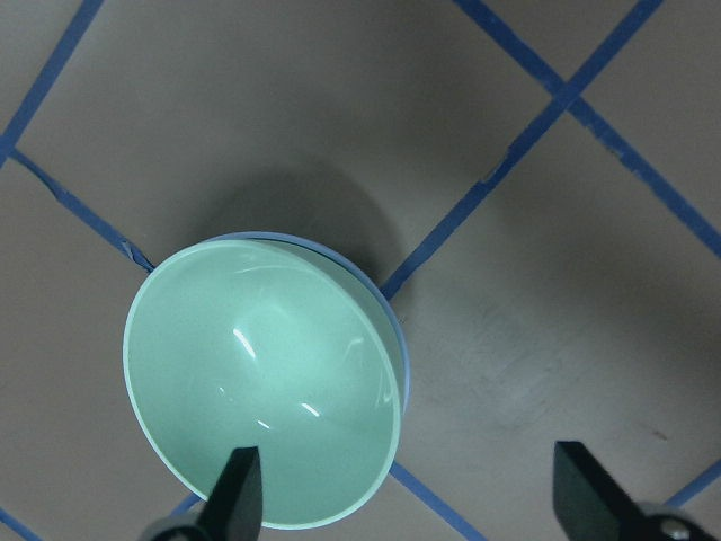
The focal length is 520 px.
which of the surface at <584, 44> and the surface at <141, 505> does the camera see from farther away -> The surface at <141, 505>
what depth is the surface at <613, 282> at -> 12.4 inches
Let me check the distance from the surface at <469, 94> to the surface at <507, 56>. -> 1.1 inches
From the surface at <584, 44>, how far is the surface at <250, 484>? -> 10.9 inches
